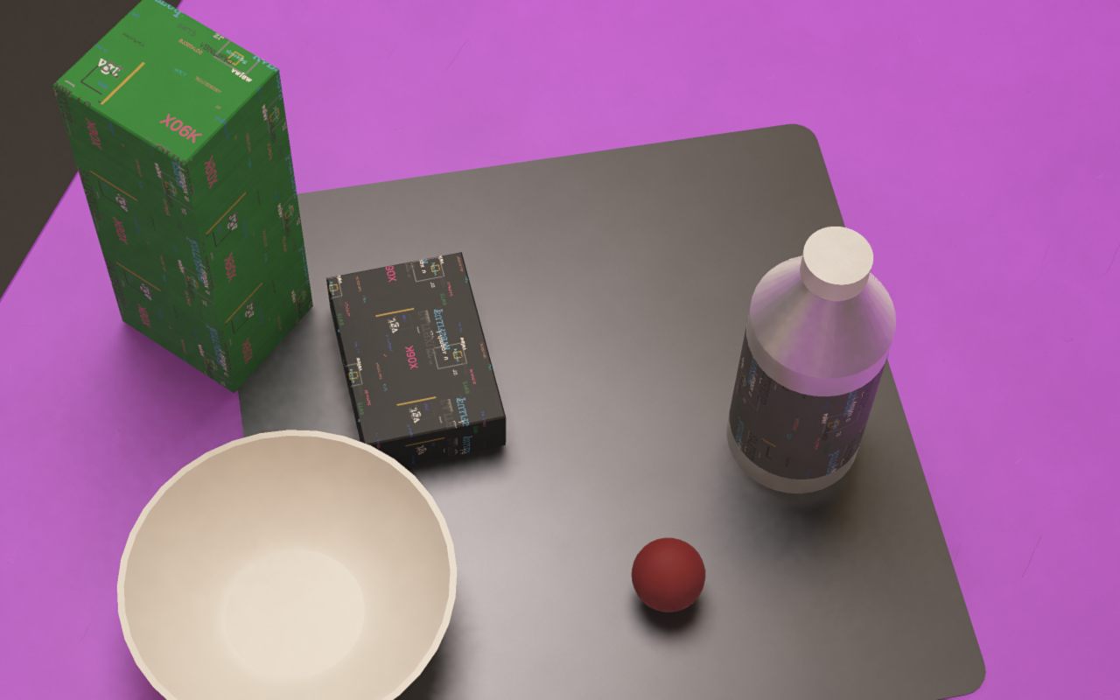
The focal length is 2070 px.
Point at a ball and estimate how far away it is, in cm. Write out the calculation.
Position in the image: (668, 575)
Edges: (668, 538), (668, 612)
Span in pixels = 612 - 538 = 74 px
True span ~ 3.4 cm
Depth = focal length * true span / span in pixels = 2070 * 3.4 / 74 = 95.1 cm
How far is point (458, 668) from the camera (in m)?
0.958
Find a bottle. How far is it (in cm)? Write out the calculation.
Position in the image: (810, 365)
Edges: (744, 338), (879, 380)
Span in pixels = sqrt((879 - 744)**2 + (380 - 338)**2) = 141 px
True span ~ 6.4 cm
Depth = focal length * true span / span in pixels = 2070 * 6.4 / 141 = 94.0 cm
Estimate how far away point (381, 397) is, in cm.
99.7
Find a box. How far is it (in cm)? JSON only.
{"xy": [190, 188], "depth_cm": 87.9}
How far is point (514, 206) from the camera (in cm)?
109.2
